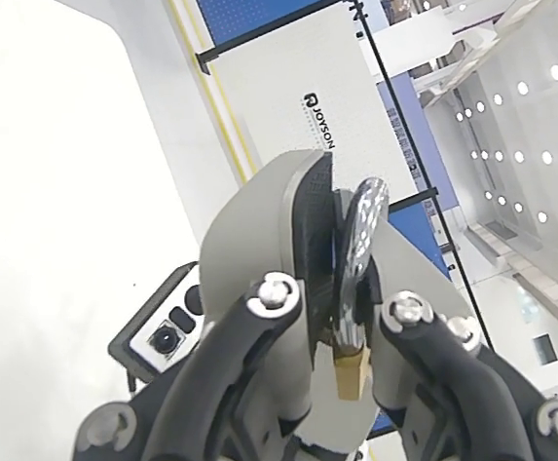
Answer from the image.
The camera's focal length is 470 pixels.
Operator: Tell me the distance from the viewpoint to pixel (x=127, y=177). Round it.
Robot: approximately 0.6 meters
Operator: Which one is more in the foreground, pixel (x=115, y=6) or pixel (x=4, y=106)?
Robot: pixel (x=4, y=106)
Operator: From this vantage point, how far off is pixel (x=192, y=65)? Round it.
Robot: approximately 3.0 meters
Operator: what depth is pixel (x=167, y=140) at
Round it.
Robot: approximately 2.3 meters
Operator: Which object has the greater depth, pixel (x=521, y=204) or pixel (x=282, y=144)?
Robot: pixel (x=521, y=204)
